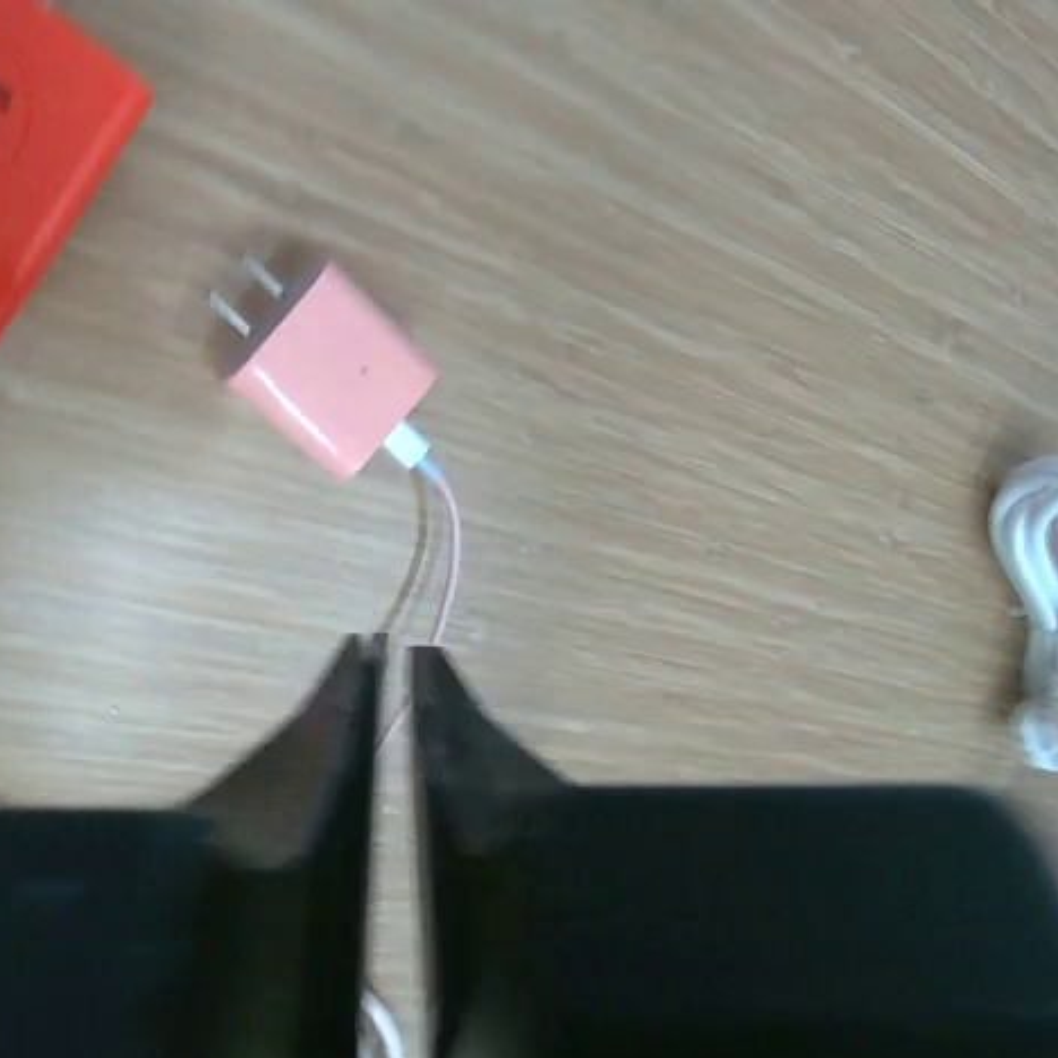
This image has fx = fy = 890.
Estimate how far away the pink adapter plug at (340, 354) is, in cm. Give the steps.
Physical size: about 4.0 cm
Opposite edges: (272, 422), (383, 312)
Size in pixels = sqrt((383 - 272)^2 + (422 - 312)^2) = 156 px
Depth = focal length * physical size / size in pixels = 890 * 4.0 / 156 = 22.8 cm
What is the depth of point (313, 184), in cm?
23.5
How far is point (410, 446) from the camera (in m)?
0.25
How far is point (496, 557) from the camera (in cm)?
29.5
